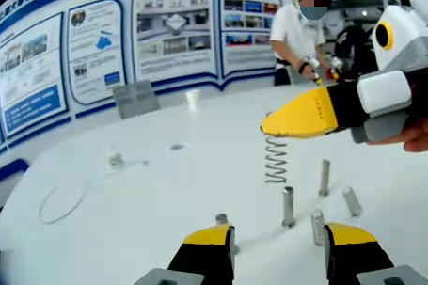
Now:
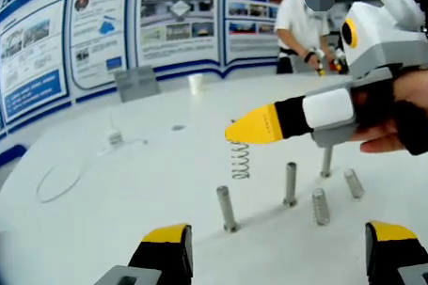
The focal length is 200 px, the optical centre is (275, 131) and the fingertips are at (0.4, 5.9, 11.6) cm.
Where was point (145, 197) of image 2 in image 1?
[147, 221]
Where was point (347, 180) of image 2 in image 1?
[345, 198]
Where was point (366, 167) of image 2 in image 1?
[363, 186]
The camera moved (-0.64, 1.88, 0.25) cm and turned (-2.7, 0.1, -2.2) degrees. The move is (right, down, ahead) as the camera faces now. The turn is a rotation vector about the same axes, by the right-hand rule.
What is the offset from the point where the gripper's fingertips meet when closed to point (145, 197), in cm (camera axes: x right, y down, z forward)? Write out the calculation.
Match in image 1: (147, 221)
Lens distortion: too large to triangulate
Estimated depth ~ 23.3 cm
Right of the camera ~ -18.8 cm
Down from the camera ~ 9.4 cm
Offset = (right, down, depth) - fingertips = (-18.8, 9.4, 23.3) - (0.4, 5.9, 11.6) = (-19.2, 3.5, 11.7) cm
Would closing now pinch that exact spot? no
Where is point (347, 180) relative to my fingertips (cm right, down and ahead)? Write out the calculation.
Match in image 1: (345, 198)
Lens distortion: too large to triangulate
Estimated depth ~ 27.2 cm
Right of the camera ~ 10.5 cm
Down from the camera ~ 7.0 cm
Offset = (right, down, depth) - fingertips = (10.5, 7.0, 27.2) - (0.4, 5.9, 11.6) = (10.1, 1.1, 15.6) cm
Would closing now pinch that exact spot? no
